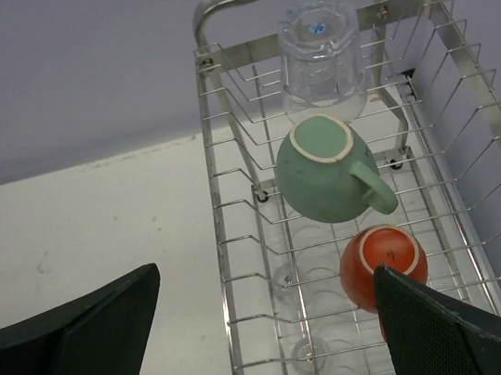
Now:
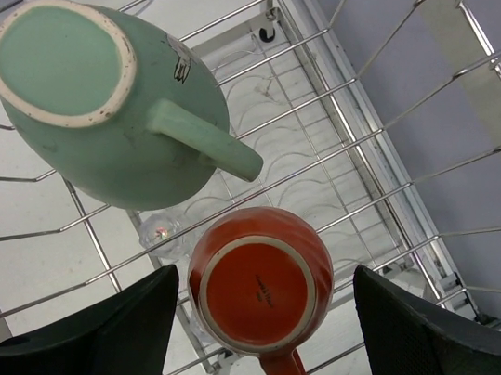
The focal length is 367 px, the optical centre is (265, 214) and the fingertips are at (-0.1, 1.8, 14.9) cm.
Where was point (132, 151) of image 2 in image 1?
[338, 181]
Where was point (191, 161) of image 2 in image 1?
[358, 197]
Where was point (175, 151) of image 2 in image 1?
[355, 188]
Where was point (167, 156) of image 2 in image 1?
[351, 189]
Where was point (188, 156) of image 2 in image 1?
[359, 193]
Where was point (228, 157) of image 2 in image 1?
[383, 193]
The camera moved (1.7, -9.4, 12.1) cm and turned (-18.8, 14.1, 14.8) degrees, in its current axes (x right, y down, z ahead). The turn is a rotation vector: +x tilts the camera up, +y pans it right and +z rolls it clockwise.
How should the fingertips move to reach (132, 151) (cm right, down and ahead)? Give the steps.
In image 1: (338, 181)
Lens distortion: small
Without the rotation = (338, 181) rotated by (18.8, -14.1, -14.8) degrees = (221, 46)
Parallax in y = 46 - 151 = -105 px
Pixels from centre = 46 - 214 = -168 px
Depth = (focal length * move down - pixels from centre * move ahead) / parallax = (367 * (-9.4) - (-168) * 12.1) / (-105) = (-3449.8 - (-2032.8)) / (-105) = -1417 / (-105) = 13.5 cm
Right of the camera = (x - centre x) * depth / focal length = (132 - 265) * 13.5 / 367 = -4.9 cm
Down from the camera = (y - centre y) * depth / focal length = (151 - 214) * 13.5 / 367 = -2.3 cm
Offset = (right, down, depth) - fingertips = (-4.9, -2.3, 13.5) - (-0.1, 1.8, 14.9) = (-4.8, -4.1, -1.4) cm
Would the fingertips close on that exact spot? no
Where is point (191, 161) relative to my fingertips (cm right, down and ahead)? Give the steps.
In image 1: (358, 197)
Lens distortion: small
Without the rotation = (358, 197) rotated by (18.8, -14.1, -14.8) degrees = (246, 60)
Parallax in y = 60 - 161 = -101 px
Pixels from centre = 60 - 214 = -154 px
Depth = (focal length * move down - pixels from centre * move ahead) / parallax = (367 * (-9.4) - (-154) * 12.1) / (-101) = (-3449.8 - (-1863.4)) / (-101) = -1586.4 / (-101) = 15.7 cm
Right of the camera = (x - centre x) * depth / focal length = (191 - 265) * 15.7 / 367 = -3.2 cm
Down from the camera = (y - centre y) * depth / focal length = (161 - 214) * 15.7 / 367 = -2.3 cm
Offset = (right, down, depth) - fingertips = (-3.2, -2.3, 15.7) - (-0.1, 1.8, 14.9) = (-3.1, -4.1, 0.8) cm
Would the fingertips close on that exact spot? no
